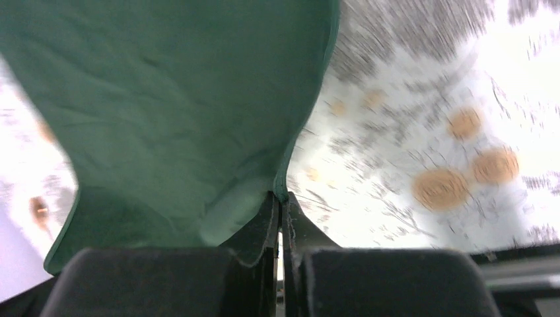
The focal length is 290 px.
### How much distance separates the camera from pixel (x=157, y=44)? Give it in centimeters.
~27.6 centimeters.

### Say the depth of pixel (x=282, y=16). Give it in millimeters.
~219 millimeters.

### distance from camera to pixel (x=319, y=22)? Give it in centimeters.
~21.7 centimeters.

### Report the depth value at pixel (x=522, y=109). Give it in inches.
~7.4 inches.

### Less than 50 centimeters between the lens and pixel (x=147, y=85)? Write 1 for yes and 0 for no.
1

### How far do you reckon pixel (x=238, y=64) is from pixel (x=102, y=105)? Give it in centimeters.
~19.7 centimeters.

